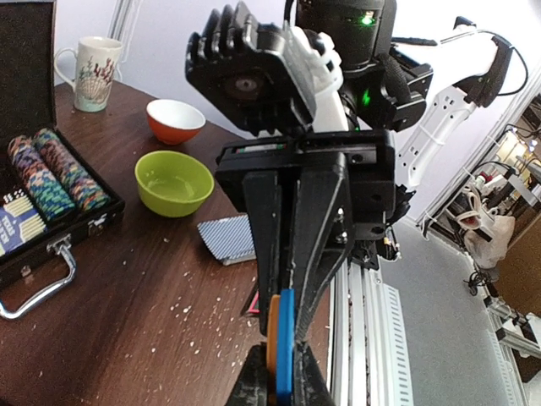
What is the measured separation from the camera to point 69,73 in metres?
0.47

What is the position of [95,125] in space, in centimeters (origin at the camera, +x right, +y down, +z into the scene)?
(-34.6, -16.1, 44.3)

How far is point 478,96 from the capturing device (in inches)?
13.08

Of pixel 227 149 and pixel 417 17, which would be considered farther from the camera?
pixel 417 17

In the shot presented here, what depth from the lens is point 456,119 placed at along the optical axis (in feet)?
1.22

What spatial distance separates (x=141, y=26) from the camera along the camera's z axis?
58.9 cm

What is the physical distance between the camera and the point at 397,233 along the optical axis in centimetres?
66.0

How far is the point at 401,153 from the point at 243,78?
0.44 meters

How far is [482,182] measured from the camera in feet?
3.42

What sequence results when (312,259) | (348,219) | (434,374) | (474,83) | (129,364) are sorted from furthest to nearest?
(434,374), (474,83), (129,364), (348,219), (312,259)

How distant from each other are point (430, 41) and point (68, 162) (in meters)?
0.46

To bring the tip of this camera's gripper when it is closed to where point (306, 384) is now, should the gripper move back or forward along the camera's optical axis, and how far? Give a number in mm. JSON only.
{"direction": "back", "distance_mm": 27}

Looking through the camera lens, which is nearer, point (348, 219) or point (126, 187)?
point (348, 219)

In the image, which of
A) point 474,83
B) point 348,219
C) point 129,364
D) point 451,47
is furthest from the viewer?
point 474,83

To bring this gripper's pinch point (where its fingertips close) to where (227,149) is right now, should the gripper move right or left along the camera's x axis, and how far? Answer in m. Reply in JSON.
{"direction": "left", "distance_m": 0.031}

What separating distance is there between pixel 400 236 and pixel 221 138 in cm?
48.6

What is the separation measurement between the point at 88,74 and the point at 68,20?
0.627ft

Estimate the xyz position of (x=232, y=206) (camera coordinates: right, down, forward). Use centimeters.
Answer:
(-7.5, -0.7, 46.0)

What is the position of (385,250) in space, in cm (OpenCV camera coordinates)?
(22.3, 8.3, 56.5)

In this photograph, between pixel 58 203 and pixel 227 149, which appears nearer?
pixel 227 149

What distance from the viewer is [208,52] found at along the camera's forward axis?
0.07 m

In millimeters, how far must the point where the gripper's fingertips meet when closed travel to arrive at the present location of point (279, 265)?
41

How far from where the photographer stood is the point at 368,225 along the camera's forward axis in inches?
6.43

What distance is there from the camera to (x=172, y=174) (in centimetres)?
41.0

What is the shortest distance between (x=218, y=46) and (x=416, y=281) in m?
0.59

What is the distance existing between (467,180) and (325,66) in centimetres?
74.4

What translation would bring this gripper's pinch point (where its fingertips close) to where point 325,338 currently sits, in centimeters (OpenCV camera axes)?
(6.1, 11.6, 25.3)
